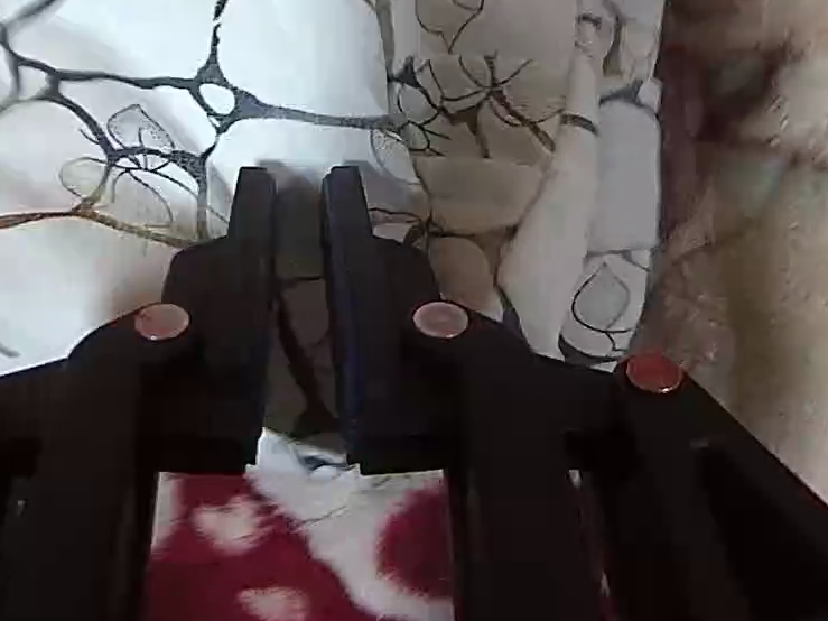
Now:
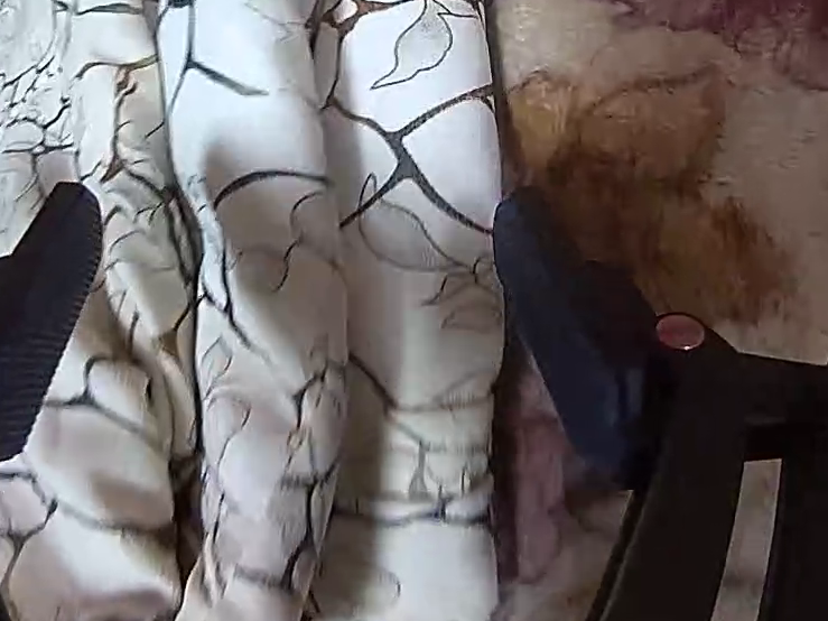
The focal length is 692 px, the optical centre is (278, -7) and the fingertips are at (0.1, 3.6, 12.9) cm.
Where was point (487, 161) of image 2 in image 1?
out of view
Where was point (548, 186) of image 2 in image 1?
out of view
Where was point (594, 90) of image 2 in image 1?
out of view
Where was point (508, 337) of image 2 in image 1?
out of view
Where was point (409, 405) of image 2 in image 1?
out of view
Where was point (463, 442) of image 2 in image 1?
[650, 23]
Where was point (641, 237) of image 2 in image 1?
out of view
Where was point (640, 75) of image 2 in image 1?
out of view
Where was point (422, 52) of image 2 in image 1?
out of view
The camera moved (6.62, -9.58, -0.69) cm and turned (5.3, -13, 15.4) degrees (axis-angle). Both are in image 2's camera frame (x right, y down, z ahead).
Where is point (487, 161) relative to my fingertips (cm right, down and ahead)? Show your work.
In image 1: out of view, so can't triangulate
Depth by eye ≈ 14.1 cm
Right of the camera ≈ 4.5 cm
Down from the camera ≈ 3.6 cm
From the fingertips = (right, down, depth) - fingertips = (4.5, 3.6, 14.1) - (0.1, 3.6, 12.9) = (4.4, 0.0, 1.2) cm
Is that point where the fingertips would close? maybe
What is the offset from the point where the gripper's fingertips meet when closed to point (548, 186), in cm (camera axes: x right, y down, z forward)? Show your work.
In image 1: out of view, so can't triangulate
Depth by eye ≈ 14.1 cm
Right of the camera ≈ 6.0 cm
Down from the camera ≈ 4.3 cm
From the fingertips = (right, down, depth) - fingertips = (6.0, 4.3, 14.1) - (0.1, 3.6, 12.9) = (5.9, 0.7, 1.2) cm
Is that point where the fingertips would close? no
